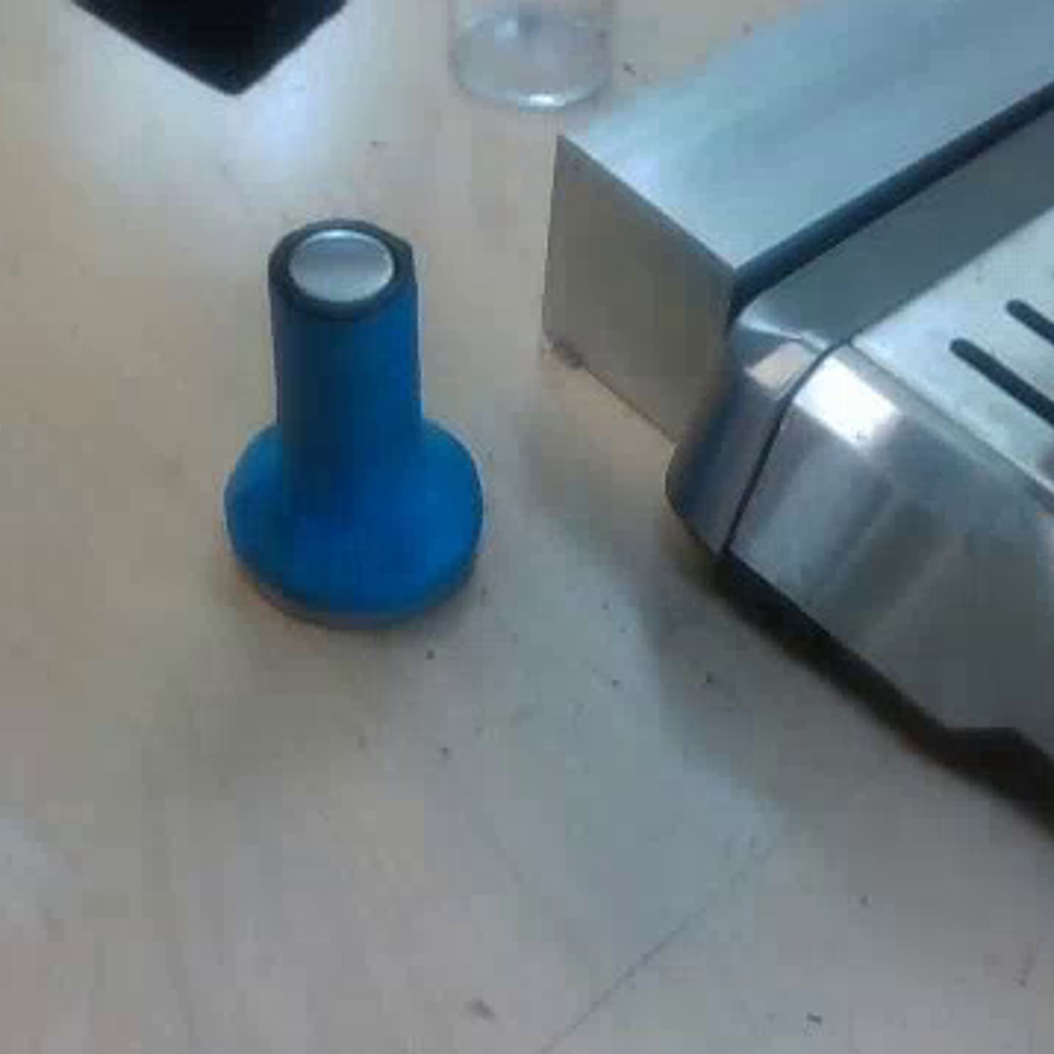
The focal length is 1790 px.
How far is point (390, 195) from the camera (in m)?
0.426
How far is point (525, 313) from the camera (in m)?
0.405
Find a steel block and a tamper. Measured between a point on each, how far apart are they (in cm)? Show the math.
Steel block: pixel (769, 178), depth ≈ 35.4 cm
Tamper: pixel (354, 443), depth ≈ 32.5 cm
Difference across the image ≈ 9.7 cm
Depth difference = 35.4 − 32.5 = 2.9 cm
Straight-line distance = √(difference across the image² + depth difference²) = √(9.7² + 2.9²) = 10.1 cm
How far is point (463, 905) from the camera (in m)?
0.316
